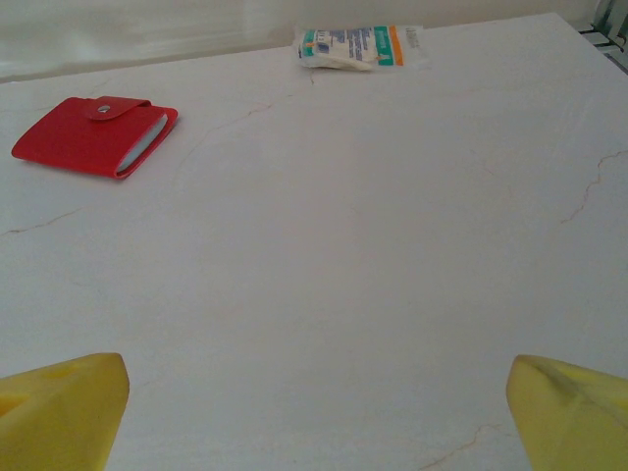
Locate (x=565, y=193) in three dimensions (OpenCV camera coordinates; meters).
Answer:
(0.148, -0.024, 0.223)

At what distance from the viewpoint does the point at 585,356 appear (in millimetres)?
163

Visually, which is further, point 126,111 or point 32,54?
point 32,54

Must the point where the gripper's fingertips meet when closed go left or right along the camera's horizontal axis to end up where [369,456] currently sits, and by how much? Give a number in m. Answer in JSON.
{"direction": "right", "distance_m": 0.021}

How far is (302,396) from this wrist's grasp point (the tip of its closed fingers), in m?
0.08

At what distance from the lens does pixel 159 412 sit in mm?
167

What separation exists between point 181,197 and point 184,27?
0.762 feet

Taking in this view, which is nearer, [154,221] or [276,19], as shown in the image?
[154,221]

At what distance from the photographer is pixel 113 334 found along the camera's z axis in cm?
19.5

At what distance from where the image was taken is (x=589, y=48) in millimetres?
323

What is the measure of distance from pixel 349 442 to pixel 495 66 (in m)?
0.31

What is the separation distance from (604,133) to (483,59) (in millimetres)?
125

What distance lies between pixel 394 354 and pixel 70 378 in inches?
5.16

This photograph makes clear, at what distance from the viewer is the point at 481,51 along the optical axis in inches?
13.42

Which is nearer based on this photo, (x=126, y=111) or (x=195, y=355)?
(x=195, y=355)

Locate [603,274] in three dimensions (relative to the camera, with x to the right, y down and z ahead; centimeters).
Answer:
(14.3, 1.9, 18.7)

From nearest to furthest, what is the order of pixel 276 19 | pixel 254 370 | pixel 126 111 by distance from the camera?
1. pixel 254 370
2. pixel 126 111
3. pixel 276 19

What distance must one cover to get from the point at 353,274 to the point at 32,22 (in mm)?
423

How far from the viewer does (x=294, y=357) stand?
17.7 cm

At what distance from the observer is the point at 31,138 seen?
300mm

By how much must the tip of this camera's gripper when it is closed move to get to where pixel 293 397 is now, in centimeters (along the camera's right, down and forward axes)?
(-0.9, 3.6, 7.1)

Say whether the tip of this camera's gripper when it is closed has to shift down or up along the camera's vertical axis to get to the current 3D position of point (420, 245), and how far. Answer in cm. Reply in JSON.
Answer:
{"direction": "up", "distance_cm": 2.8}

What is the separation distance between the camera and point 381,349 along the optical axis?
17.5 cm

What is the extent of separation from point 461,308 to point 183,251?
15.5cm

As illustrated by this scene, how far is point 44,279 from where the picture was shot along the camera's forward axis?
224 mm

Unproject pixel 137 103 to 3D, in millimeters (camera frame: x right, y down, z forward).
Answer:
(-143, -109, 315)

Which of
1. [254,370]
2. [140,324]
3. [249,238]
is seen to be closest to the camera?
[254,370]
